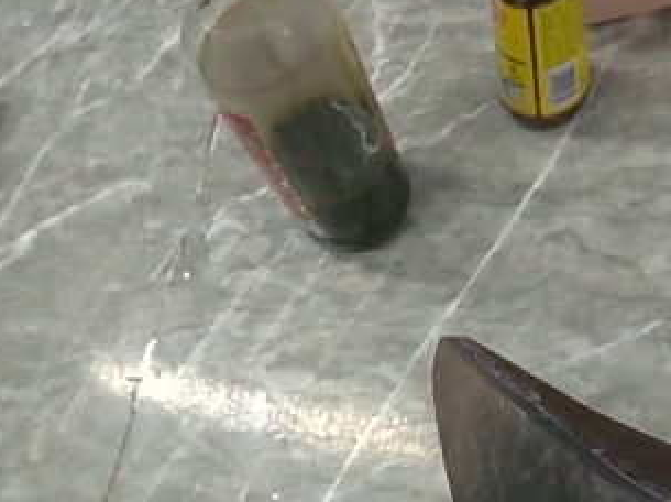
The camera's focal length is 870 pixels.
Q: For point (x=141, y=373) and the small yellow-labelled bottle seen at (x=537, y=1), whose distance to the camera is larger?
A: point (x=141, y=373)
Q: Quick one: depth of point (x=533, y=280) in inches? Digits only.
A: 17.5
Q: Taking depth into account, what's the distance between the black-capped bottle seen at (x=295, y=102) and the small yellow-labelled bottle seen at (x=537, y=1) in inches? Digits only.
A: 4.8
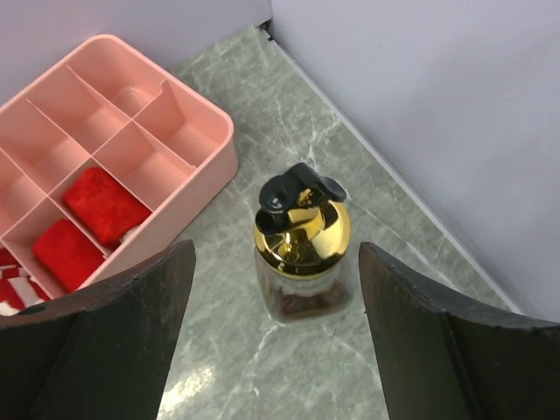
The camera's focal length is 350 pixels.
Q: For the wall seen at (x=437, y=105) and the tray seen at (x=52, y=87), whose distance to the camera is larger?
A: tray
Q: Quick one: depth of point (x=342, y=104) in inches? Digits only.
A: 19.0
Q: Taking depth into account, what's the distance between the wall seen at (x=437, y=105) and the tray seen at (x=52, y=87) in inches? Digits only.
A: 17.0
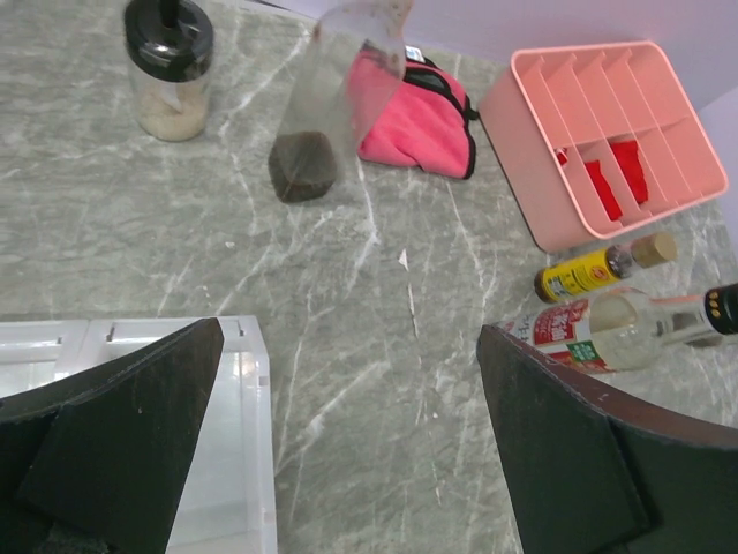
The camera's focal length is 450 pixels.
Q: For the tall bottle seen at (x=317, y=127) and the pink tray seen at (x=519, y=139), whose distance to the camera is larger?
A: pink tray
Q: Quick one: depth of the black-lidded jar seen at (x=170, y=69) in inches? Digits only.
A: 13.0
Q: Taking depth into account, what's the distance between the pink tray seen at (x=519, y=139) and the tall bottle seen at (x=317, y=127) in inches? Digits only.
A: 11.2
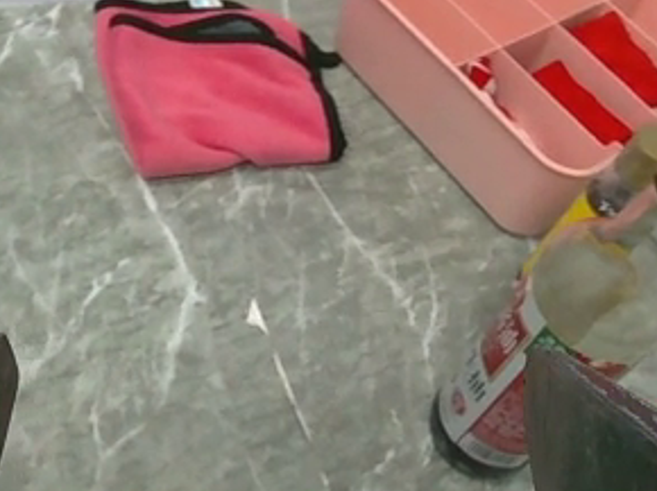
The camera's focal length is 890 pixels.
Q: For the tall bottle seen at (x=578, y=311) and point (x=390, y=62), whose distance to the camera is larger?
A: point (x=390, y=62)
Q: Quick one: depth of point (x=440, y=354) in inches? Digits only.
A: 21.4
Q: Taking depth into account, what's the distance between point (x=291, y=136) and the tall bottle seen at (x=578, y=311) in inches? Digits only.
A: 10.7
